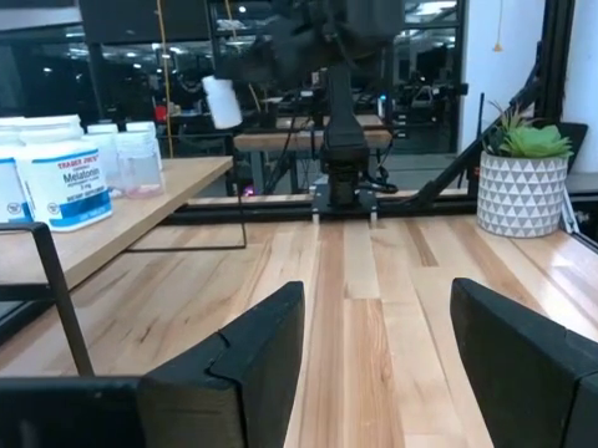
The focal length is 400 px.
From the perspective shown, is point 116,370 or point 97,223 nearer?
point 97,223

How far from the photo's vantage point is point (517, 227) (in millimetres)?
602

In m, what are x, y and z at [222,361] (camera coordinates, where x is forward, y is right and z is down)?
(0.065, -0.012, 0.022)

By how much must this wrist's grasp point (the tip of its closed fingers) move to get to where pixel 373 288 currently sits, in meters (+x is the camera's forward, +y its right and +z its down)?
(0.394, 0.073, 0.061)

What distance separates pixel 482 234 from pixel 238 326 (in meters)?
0.634

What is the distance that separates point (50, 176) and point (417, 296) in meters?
0.378

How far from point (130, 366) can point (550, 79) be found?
2.415ft

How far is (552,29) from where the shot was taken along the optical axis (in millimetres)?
616

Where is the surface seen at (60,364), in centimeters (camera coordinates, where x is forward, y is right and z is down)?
(41.4, -23.1, 13.7)

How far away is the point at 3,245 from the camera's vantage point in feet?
0.779

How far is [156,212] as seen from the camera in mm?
369

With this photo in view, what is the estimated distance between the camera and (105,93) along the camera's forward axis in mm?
3240

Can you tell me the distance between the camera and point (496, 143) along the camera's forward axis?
0.615m

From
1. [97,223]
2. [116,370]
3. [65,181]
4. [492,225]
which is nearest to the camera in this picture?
[65,181]

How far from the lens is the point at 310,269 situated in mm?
565

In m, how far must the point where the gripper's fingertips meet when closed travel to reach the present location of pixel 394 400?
0.253

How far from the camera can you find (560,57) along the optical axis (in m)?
0.626

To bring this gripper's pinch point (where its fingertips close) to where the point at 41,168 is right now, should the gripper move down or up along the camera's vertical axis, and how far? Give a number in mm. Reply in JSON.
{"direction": "up", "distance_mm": 60}

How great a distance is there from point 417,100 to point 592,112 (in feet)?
5.054

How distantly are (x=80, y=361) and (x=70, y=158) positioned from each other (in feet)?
0.486

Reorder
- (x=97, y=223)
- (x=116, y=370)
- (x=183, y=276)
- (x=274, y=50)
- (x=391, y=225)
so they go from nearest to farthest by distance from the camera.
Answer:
(x=97, y=223) → (x=116, y=370) → (x=274, y=50) → (x=183, y=276) → (x=391, y=225)

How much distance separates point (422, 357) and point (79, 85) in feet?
12.223

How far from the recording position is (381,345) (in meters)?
0.390

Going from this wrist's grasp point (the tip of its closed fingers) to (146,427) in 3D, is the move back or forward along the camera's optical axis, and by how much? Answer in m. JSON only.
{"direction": "back", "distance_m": 0.069}

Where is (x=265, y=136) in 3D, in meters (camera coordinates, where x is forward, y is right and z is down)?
(1.896, -0.147, -0.405)

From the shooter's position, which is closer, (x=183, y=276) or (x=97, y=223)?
(x=97, y=223)

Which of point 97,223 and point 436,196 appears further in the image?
point 436,196
